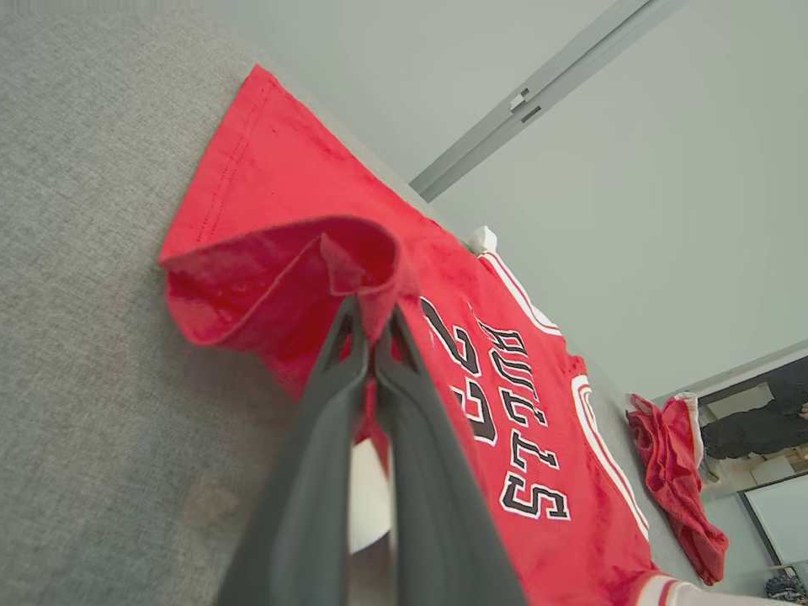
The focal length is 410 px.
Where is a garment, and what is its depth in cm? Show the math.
Position in the image: (665, 427)
Edges: (662, 409), (697, 573)
Span in pixels = sqrt((697 - 662)**2 + (573 - 409)**2) = 168 px
Actual span ~ 17.4 cm
Distance = focal length * actual span / span in pixels = 410 * 17.4 / 168 = 42.5 cm
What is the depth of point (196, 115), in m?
0.22
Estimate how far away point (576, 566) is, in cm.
23.5
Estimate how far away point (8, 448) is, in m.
0.10
